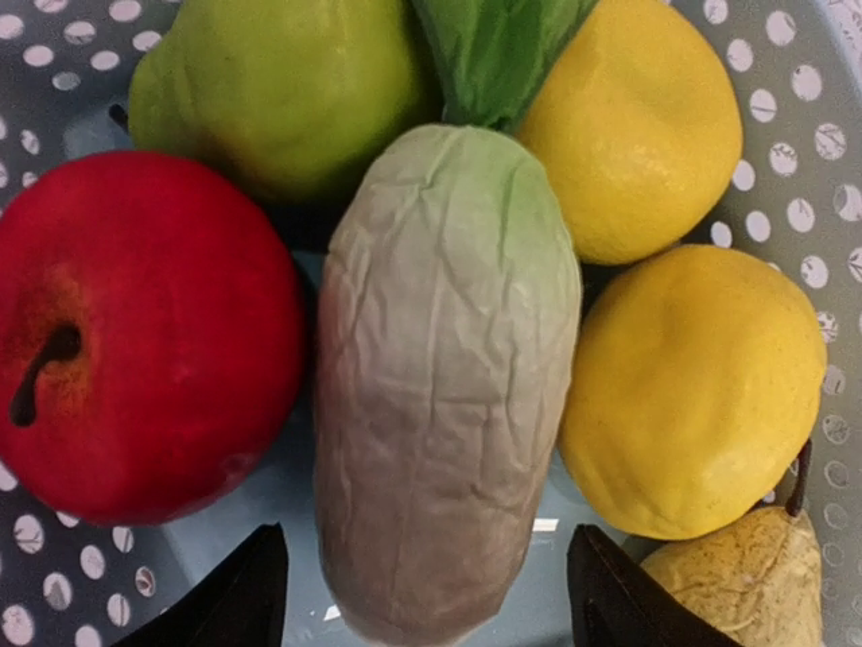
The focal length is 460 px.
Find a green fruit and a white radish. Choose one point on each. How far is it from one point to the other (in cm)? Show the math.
Green fruit: pixel (284, 95), depth ≈ 6.9 cm
White radish: pixel (451, 379), depth ≈ 6.9 cm
Difference in the image plane ≈ 5.4 cm
Depth difference = 6.9 - 6.9 = 0.0 cm
Distance = √(difference in the image plane² + depth difference²) = √(5.4² + 0.0²) = 5.4 cm
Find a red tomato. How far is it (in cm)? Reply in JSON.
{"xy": [136, 339], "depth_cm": 5.6}
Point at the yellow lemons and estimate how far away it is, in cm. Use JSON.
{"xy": [694, 391], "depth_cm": 7.9}
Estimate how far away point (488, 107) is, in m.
0.070
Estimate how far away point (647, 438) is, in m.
0.082
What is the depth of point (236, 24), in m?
0.064
